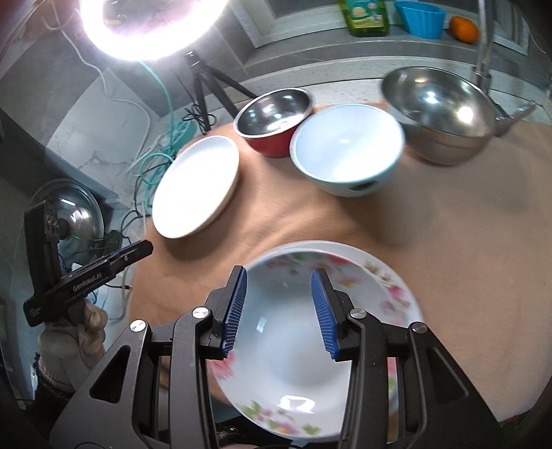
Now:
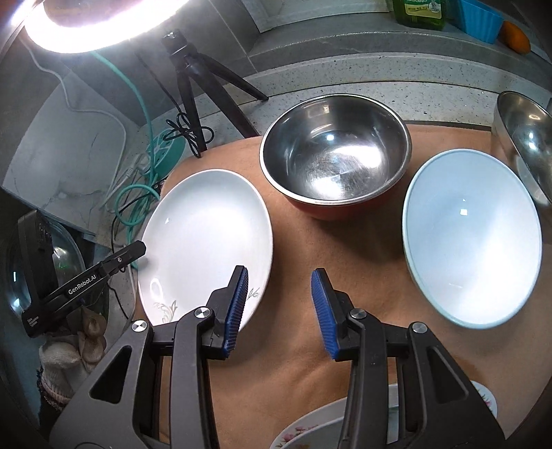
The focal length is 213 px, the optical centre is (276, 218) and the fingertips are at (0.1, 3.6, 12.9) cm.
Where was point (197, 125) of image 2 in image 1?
[205, 113]
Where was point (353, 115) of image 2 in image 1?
[292, 101]
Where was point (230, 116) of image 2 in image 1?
[229, 110]
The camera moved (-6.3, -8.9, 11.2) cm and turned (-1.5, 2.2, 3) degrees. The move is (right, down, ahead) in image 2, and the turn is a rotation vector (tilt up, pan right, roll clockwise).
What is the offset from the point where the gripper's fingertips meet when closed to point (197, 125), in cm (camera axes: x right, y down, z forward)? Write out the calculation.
Same point in image 1: (205, 113)
Lens distortion: too large to triangulate
Depth by eye ≈ 26.1 cm
Right of the camera ≈ -11.0 cm
Down from the camera ≈ -12.8 cm
Offset = (right, down, depth) - fingertips = (-11.0, -12.8, 26.1) - (0.1, 3.6, 12.9) = (-11.1, -16.4, 13.2) cm
Between the fingers? no
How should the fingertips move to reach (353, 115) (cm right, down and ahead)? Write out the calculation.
Same point in image 1: (292, 101)
Lens distortion: too large to triangulate
Depth by eye ≈ 15.7 cm
Right of the camera ≈ 6.5 cm
Down from the camera ≈ -8.7 cm
Offset = (right, down, depth) - fingertips = (6.5, -8.7, 15.7) - (0.1, 3.6, 12.9) = (6.4, -12.3, 2.8) cm
Between the fingers? no
